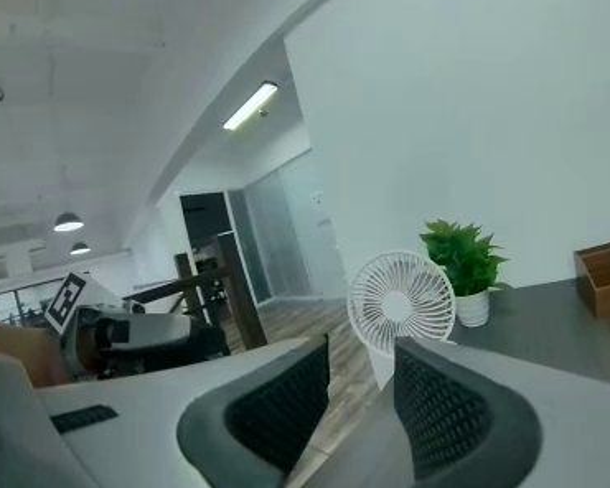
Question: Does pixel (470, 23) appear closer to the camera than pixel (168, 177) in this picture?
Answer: yes

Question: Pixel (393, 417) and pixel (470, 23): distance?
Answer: 42.4 inches

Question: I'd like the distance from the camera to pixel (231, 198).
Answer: 178.6 inches

